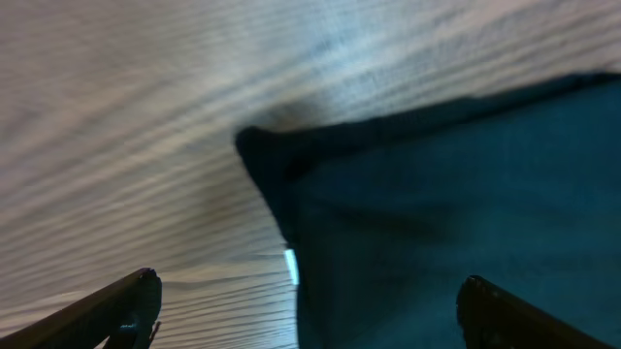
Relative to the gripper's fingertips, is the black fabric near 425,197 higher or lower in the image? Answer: higher
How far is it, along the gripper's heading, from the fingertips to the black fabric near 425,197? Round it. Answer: about 11 cm
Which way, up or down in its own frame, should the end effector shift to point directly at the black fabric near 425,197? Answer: down
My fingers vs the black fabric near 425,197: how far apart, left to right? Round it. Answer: right 7 cm
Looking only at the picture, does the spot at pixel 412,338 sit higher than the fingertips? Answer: no
